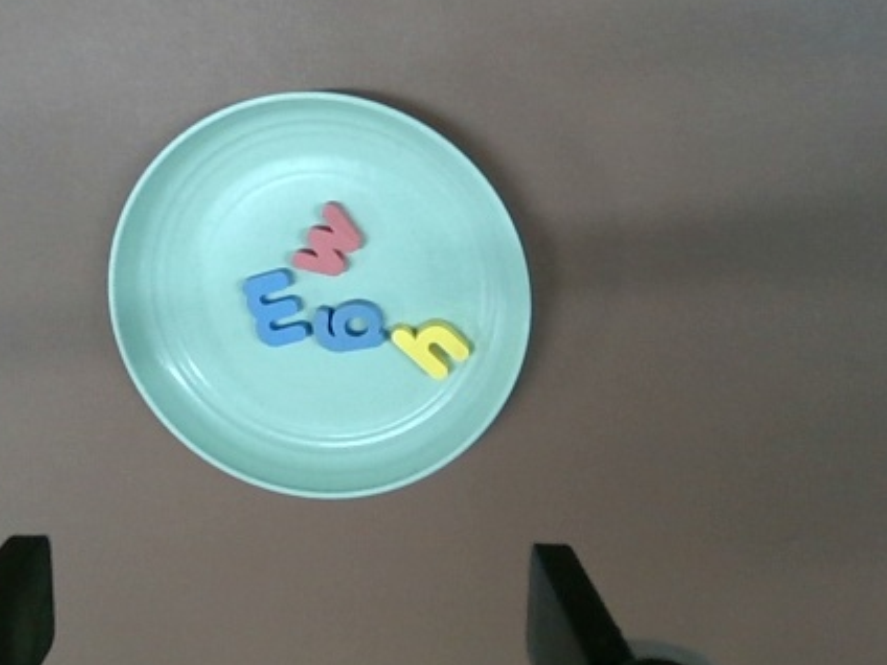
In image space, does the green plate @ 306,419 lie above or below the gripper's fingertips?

In the image, the green plate @ 306,419 is above the gripper's fingertips.

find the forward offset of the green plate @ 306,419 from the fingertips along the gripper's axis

The green plate @ 306,419: 0.252 m.

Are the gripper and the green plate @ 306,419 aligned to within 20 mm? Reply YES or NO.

NO

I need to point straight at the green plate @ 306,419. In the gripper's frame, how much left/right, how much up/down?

The gripper should go 0.009 m left and 0.033 m down.

